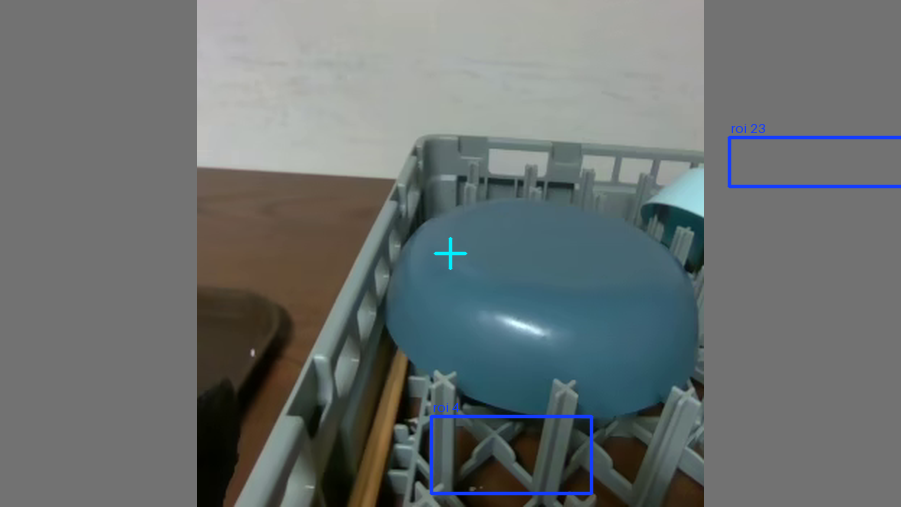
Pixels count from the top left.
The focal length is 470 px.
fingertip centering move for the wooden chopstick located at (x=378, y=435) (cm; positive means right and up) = [-5.7, -12.8]
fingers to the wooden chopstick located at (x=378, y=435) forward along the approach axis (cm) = 11.5
